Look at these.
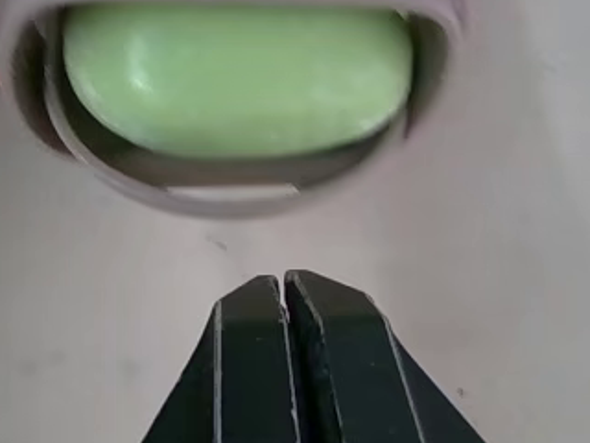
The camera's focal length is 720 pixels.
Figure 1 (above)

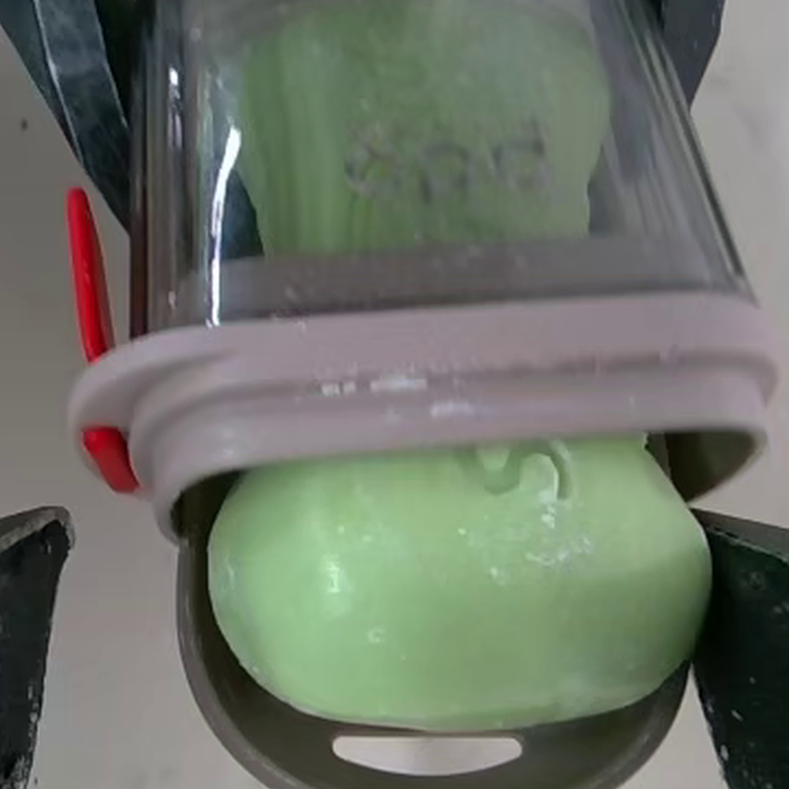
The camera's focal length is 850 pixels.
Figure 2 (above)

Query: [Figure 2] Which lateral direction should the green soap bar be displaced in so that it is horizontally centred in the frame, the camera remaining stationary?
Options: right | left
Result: left
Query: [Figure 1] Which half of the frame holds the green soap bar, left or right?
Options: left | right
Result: left
